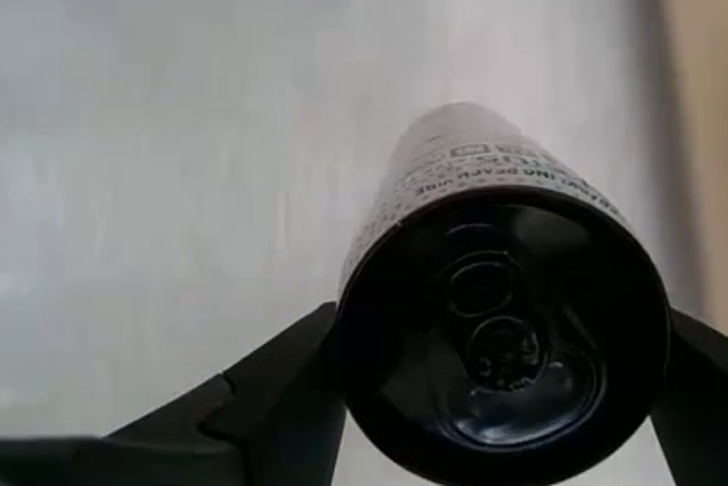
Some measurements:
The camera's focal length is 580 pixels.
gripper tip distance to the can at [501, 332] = 0.9 inches
